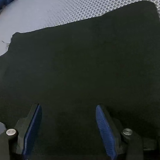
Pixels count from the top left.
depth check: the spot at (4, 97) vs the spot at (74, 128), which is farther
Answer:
the spot at (4, 97)
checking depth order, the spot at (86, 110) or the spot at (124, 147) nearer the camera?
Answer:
the spot at (124, 147)
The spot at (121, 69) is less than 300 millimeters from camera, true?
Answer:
yes
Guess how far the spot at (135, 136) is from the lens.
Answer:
77 millimeters
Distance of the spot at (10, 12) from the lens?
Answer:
393 millimeters
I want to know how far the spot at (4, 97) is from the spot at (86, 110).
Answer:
179 millimeters
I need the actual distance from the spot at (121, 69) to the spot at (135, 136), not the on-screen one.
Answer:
79 millimeters
